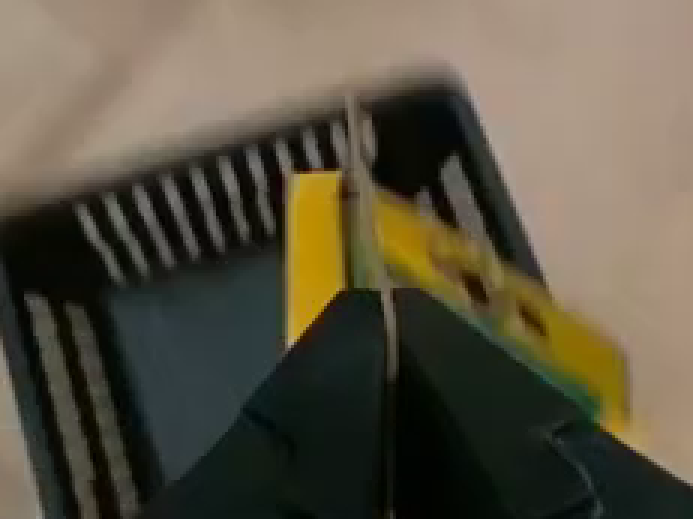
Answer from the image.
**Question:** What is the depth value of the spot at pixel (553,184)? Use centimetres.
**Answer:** 27.1cm.

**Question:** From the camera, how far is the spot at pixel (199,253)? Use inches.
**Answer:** 9.9in.

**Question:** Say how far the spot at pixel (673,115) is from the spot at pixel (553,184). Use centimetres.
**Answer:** 4.1cm.

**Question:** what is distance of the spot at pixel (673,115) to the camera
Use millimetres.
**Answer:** 277mm.

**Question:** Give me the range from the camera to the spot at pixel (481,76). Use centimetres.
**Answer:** 27.6cm.

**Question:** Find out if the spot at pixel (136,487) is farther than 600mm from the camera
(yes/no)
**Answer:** No.

